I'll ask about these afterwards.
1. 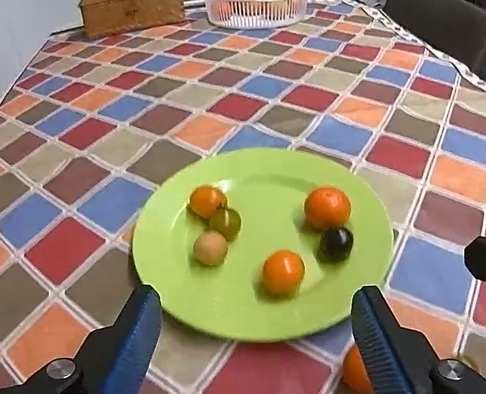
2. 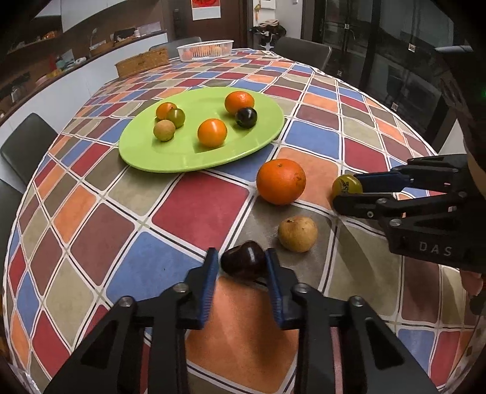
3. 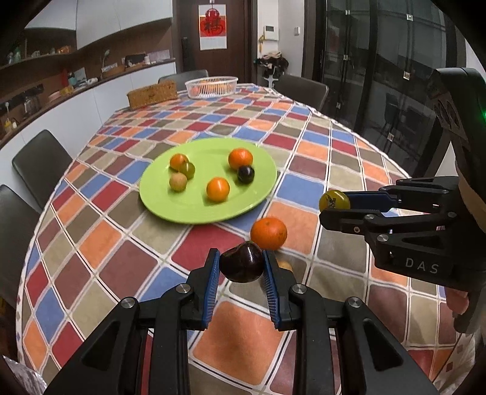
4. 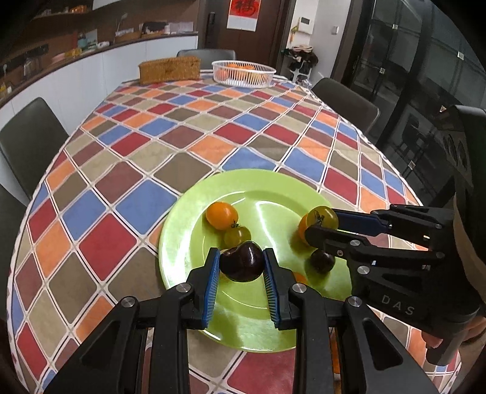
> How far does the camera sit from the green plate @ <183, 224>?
roughly 19.1 centimeters
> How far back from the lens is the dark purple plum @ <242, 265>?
roughly 10.4 centimeters
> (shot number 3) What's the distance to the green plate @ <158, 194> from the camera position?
roughly 25.6 centimeters
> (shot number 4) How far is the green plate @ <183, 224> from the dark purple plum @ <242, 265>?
roughly 10.9 centimeters
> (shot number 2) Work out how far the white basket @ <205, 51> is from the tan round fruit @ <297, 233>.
roughly 84.6 centimeters
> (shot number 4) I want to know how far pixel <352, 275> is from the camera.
roughly 8.4 centimeters
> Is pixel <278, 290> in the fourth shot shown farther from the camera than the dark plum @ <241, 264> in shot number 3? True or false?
false
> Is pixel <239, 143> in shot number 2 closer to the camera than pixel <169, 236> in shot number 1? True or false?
true
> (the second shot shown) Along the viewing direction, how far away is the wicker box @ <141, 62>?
roughly 56.2 centimeters
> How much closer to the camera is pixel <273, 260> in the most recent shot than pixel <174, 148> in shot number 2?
9.6 centimeters
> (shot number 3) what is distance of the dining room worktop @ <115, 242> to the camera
roughly 21.0 centimeters
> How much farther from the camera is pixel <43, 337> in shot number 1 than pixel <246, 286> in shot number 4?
10.5 centimeters
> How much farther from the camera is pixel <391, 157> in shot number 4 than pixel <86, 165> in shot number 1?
60.0 centimeters
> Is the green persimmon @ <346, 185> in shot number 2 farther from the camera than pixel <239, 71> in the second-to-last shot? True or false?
false
